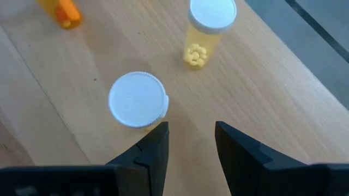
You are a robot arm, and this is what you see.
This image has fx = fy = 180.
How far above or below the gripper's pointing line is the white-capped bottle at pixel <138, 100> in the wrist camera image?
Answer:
26 mm up
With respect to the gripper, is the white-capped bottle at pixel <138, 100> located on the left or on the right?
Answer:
left
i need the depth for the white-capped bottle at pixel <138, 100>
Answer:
83 mm
